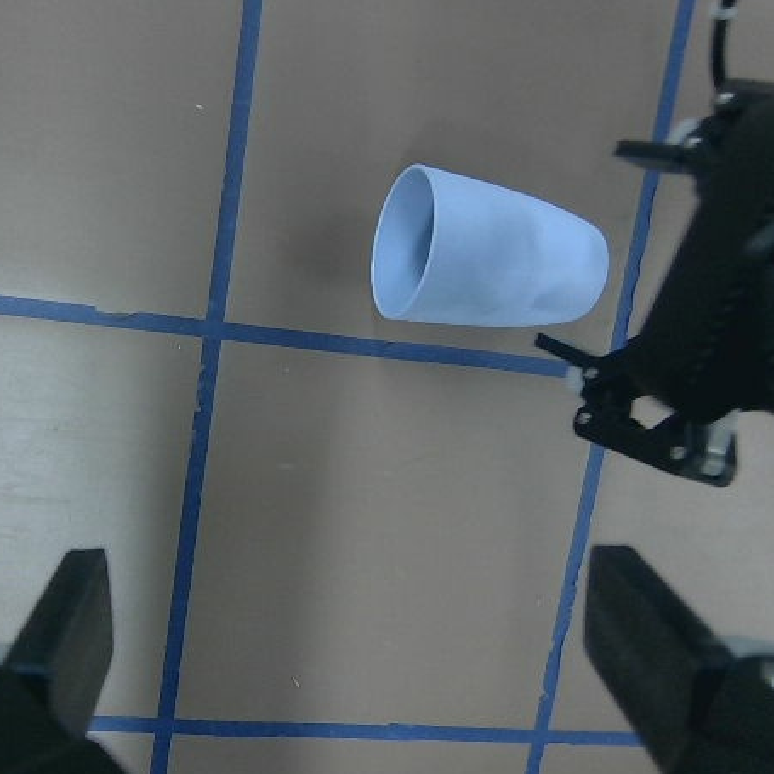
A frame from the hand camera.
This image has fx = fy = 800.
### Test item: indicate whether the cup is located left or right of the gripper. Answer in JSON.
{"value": "right"}

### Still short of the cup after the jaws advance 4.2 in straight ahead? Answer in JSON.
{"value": true}

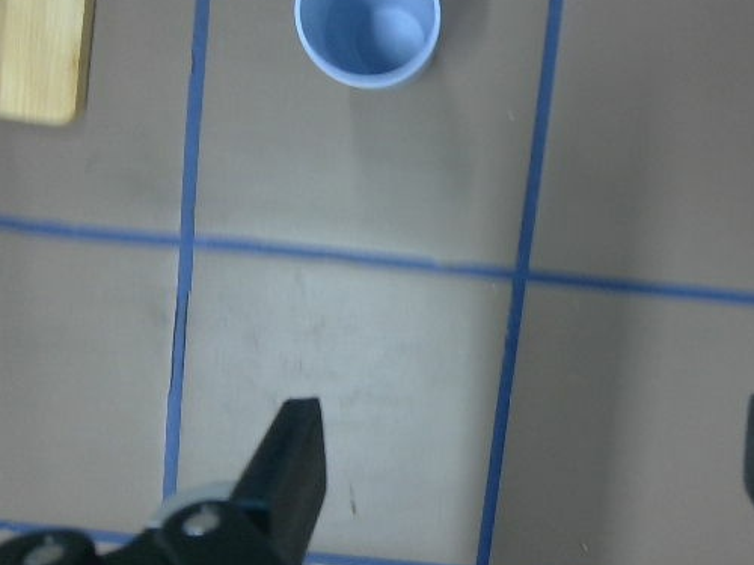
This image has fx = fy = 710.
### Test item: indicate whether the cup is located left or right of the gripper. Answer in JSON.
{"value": "left"}

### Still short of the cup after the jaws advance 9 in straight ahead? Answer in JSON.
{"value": true}

